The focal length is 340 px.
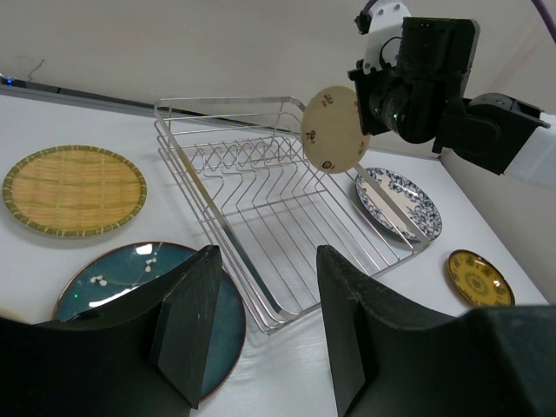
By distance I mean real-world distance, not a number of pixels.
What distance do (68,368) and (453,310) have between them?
26.84 inches

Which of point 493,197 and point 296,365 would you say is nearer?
point 296,365

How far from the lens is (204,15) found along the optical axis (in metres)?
0.60

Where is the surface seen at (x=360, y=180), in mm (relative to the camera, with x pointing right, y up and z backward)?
(180, 74, -759)

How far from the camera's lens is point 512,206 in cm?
85.7

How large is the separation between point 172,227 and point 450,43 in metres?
0.42

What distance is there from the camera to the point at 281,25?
64.8cm

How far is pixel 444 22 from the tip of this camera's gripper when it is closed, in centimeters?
28.5

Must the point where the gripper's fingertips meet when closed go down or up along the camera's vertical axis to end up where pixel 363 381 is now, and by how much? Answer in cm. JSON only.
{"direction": "down", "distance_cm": 1.8}

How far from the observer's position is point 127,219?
48.3 cm

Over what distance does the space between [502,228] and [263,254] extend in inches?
27.21

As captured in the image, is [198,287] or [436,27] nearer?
[198,287]

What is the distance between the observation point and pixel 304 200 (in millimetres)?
673

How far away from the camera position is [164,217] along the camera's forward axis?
1.729ft

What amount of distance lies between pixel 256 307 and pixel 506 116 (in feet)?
1.17

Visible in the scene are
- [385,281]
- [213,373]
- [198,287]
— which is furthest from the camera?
[385,281]

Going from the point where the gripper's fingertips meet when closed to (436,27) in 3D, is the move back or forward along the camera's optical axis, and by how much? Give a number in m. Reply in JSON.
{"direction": "forward", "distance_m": 0.155}

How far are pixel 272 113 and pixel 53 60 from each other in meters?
0.43

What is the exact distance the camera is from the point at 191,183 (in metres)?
0.60

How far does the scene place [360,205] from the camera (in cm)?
72.2

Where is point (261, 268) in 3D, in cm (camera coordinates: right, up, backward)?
(-2.9, -8.6, -52.9)

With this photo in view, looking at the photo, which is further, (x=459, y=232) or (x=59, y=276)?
(x=459, y=232)

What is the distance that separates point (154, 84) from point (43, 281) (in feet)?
1.42

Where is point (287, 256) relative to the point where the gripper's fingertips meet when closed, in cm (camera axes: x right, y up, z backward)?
(1.8, -5.5, -41.4)

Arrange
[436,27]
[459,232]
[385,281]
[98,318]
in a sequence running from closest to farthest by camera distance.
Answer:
[98,318]
[436,27]
[385,281]
[459,232]

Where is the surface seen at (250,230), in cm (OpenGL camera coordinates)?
(-5.0, -2.9, -57.3)

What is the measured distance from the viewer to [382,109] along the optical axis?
0.39 metres
